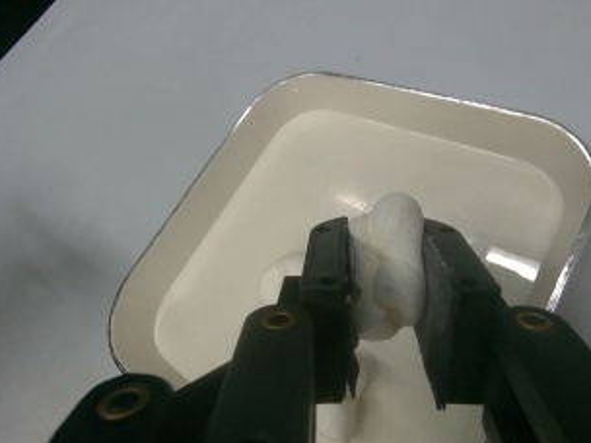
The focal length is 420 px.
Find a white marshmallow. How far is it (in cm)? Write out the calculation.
Pixel: (393, 263)
Opposite edges: (385, 197), (389, 337)
Span in pixels = sqrt((389 - 385)^2 + (337 - 197)^2) = 140 px
True span: about 3.3 cm
Distance = focal length * true span / span in pixels = 420 * 3.3 / 140 = 9.9 cm
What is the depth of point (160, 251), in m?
0.185
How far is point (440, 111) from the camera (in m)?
0.167
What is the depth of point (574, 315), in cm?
13.3
